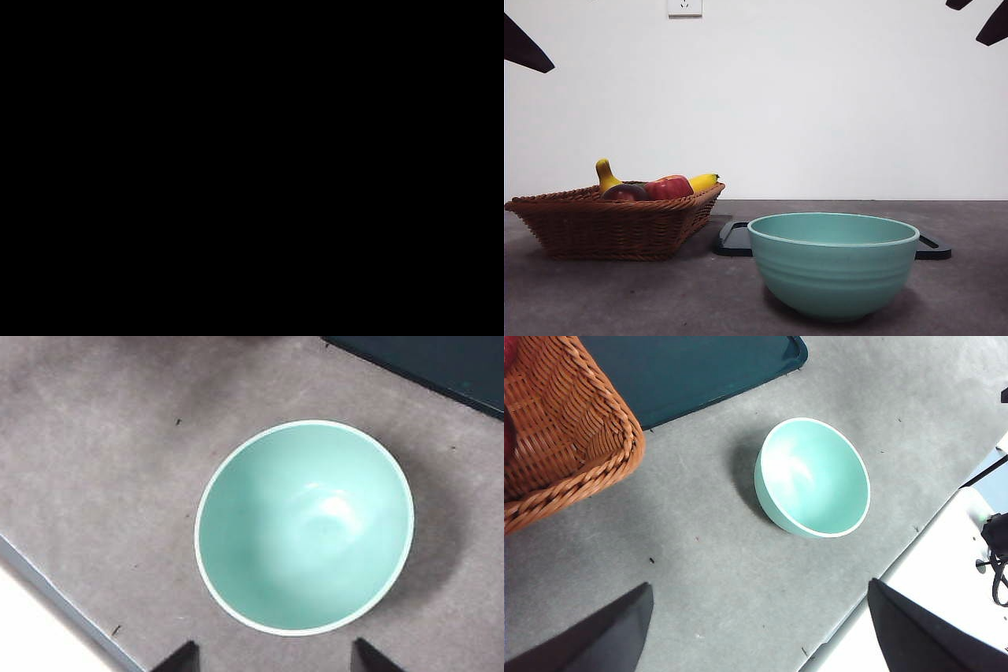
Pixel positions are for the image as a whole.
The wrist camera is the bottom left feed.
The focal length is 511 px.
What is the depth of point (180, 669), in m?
0.105
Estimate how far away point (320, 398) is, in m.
0.356
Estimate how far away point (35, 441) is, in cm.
43.0
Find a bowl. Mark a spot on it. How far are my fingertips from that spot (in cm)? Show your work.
Where the fingertips would meet: at (277, 657), depth: about 12.3 cm
Bowl: at (304, 527), depth: about 32.9 cm
Ahead = object depth - fingertip depth = 32.9 - 12.3 = 20.6 cm
Right of the fingertips: about 1.9 cm
Down from the fingertips: about -3.4 cm
Total distance = sqrt(ahead^2 + right^2 + down^2) = sqrt(20.6^2 + 1.9^2 + (-3.4)^2) = 21.0 cm
